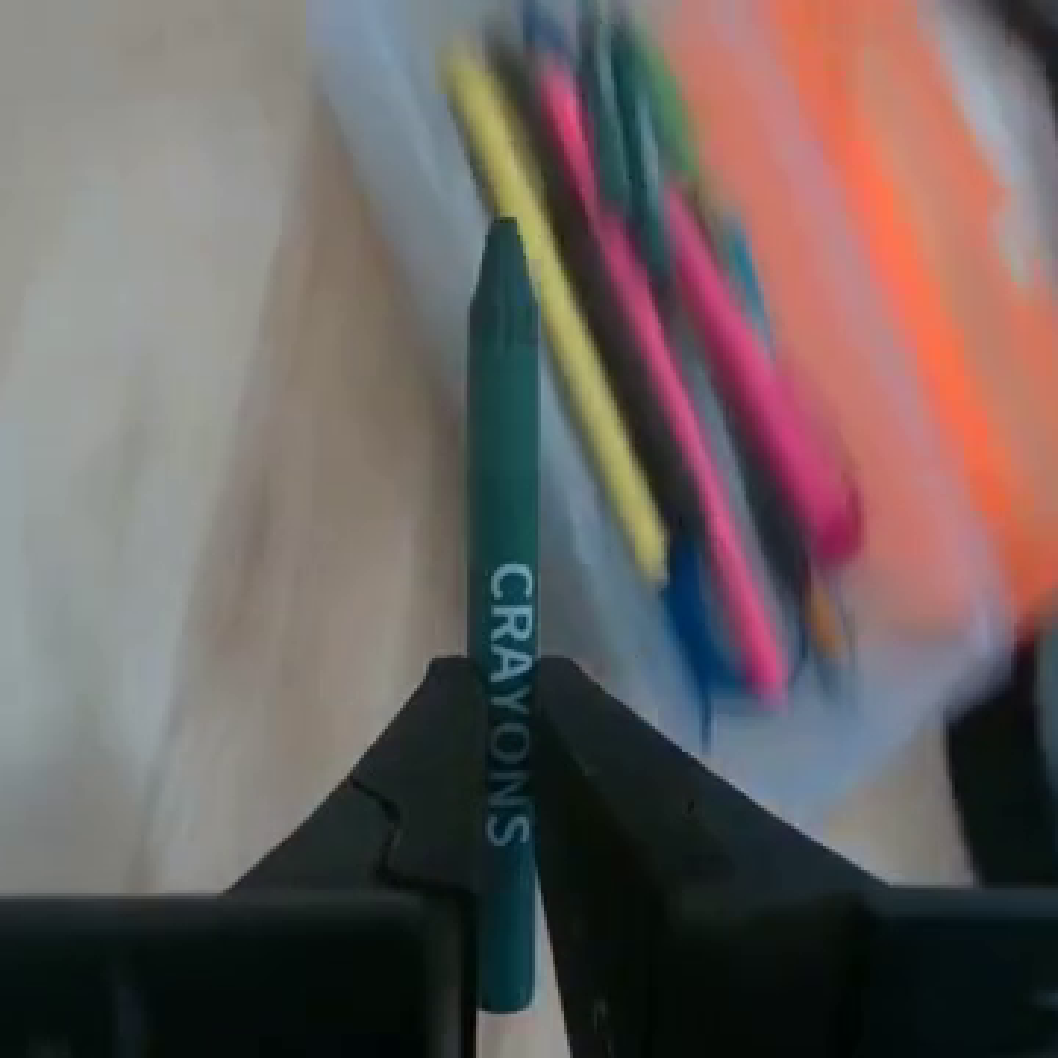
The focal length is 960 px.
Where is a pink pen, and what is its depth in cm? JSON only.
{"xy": [815, 483], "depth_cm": 23.0}
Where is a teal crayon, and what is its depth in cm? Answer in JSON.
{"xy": [501, 357], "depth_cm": 9.6}
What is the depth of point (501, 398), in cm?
9.6
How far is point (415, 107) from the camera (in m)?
0.189
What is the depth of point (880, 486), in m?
0.267
